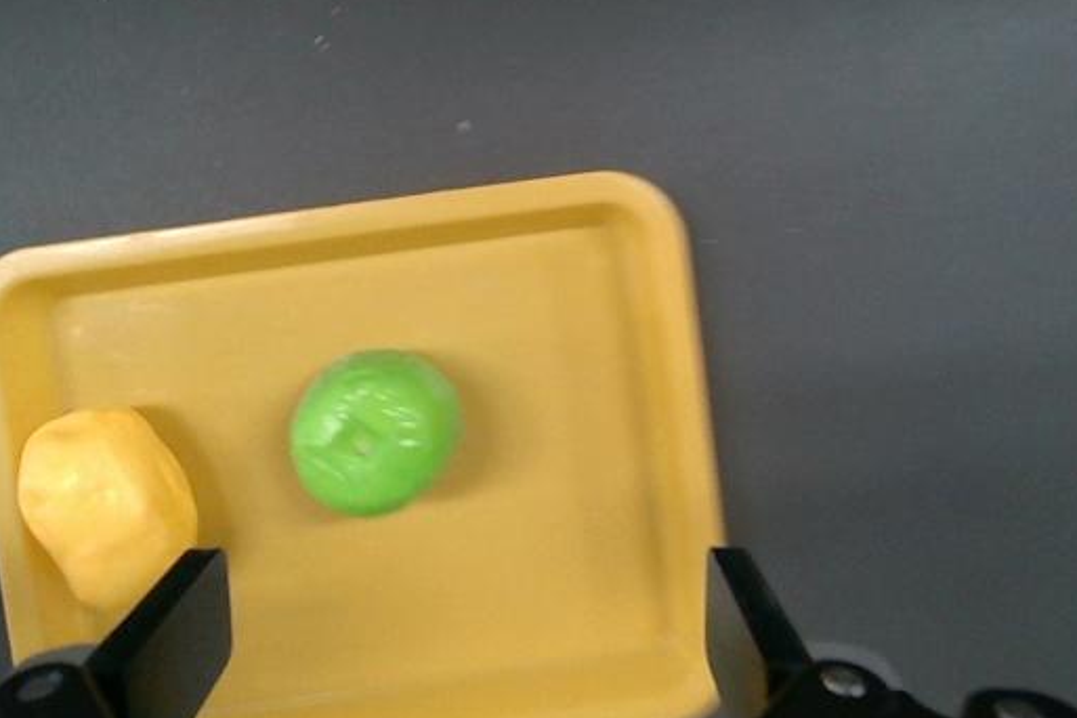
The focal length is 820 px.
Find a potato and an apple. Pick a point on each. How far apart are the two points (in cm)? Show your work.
Potato: pixel (103, 507), depth ≈ 34.4 cm
Apple: pixel (376, 433), depth ≈ 33.4 cm
Gap in the image plane ≈ 12.3 cm
Depth gap = 34.4 − 33.4 = 1.0 cm
Total distance = √(gap in the image plane² + depth gap²) = √(12.3² + 1.0²) = 12.3 cm
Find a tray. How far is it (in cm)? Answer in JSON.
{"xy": [624, 414], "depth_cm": 39.9}
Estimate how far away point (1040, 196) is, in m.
0.406
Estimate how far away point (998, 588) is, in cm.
41.3
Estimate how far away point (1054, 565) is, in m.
0.414
